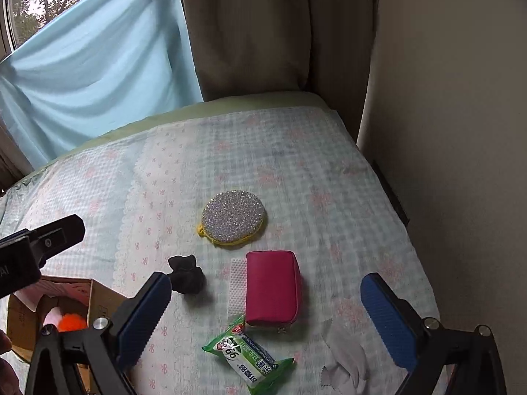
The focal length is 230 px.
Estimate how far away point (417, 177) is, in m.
0.478
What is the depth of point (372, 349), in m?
0.239
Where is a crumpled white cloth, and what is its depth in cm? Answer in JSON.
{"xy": [344, 364], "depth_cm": 21.4}
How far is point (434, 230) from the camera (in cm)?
43.0
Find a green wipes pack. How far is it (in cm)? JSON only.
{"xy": [249, 360], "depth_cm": 22.0}
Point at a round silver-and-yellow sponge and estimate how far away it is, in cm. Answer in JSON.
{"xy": [233, 221], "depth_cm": 36.5}
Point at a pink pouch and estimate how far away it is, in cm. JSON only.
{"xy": [273, 287], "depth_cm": 27.0}
